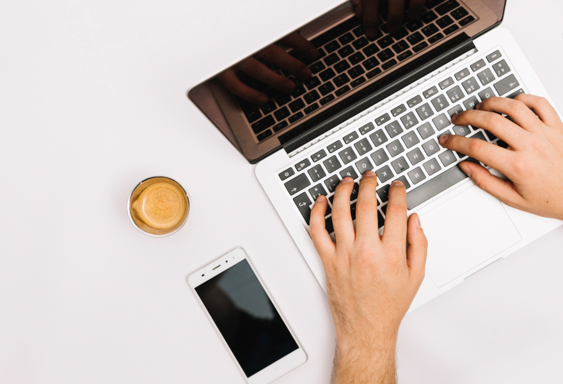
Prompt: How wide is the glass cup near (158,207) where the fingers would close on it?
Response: 2.6 inches

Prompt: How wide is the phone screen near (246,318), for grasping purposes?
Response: 2.5 inches

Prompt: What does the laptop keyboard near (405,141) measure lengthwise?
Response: 10.6 inches

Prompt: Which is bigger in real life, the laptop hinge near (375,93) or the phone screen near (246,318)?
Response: the laptop hinge

